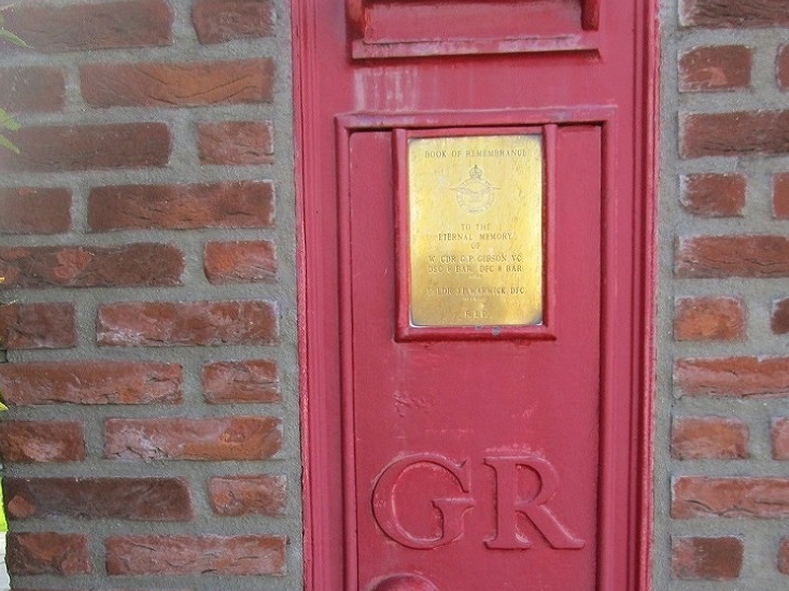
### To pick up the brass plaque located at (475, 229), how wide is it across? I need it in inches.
The brass plaque located at (475, 229) has a width of 5.4 inches.

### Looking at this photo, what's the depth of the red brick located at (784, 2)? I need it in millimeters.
Measured from the camera, the red brick located at (784, 2) is 886 millimeters away.

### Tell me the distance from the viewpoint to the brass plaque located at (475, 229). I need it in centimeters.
The brass plaque located at (475, 229) lies at roughly 90.4 centimeters from the camera.

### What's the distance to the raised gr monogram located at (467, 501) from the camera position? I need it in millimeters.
Seen from the camera, the raised gr monogram located at (467, 501) lies at a depth of 933 millimeters.

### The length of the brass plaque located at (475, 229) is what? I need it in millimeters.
The true length of the brass plaque located at (475, 229), not its pixel size, is 192 millimeters.

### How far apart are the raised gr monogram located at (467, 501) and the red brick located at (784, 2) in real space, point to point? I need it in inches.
The direct distance between the raised gr monogram located at (467, 501) and the red brick located at (784, 2) works out to 23.8 inches.

